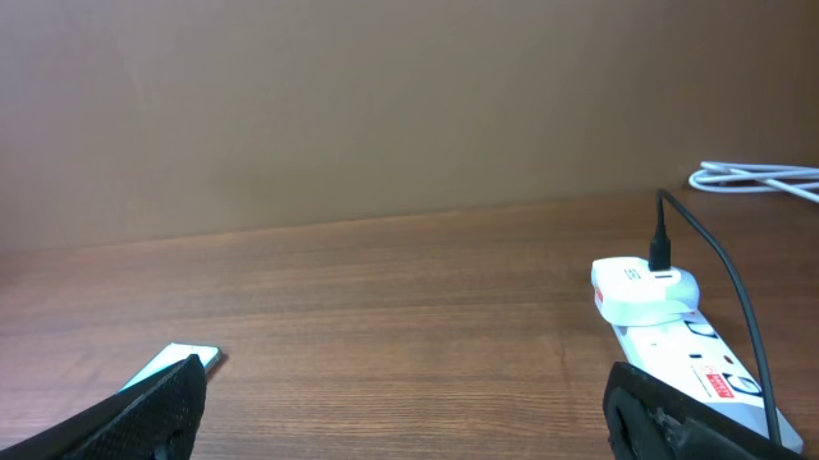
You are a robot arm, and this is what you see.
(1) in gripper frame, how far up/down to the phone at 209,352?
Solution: Move the gripper 0.203 meters down.
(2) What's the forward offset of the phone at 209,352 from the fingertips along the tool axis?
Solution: 0.240 meters ahead.
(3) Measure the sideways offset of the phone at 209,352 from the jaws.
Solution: Probably 0.191 meters to the left.
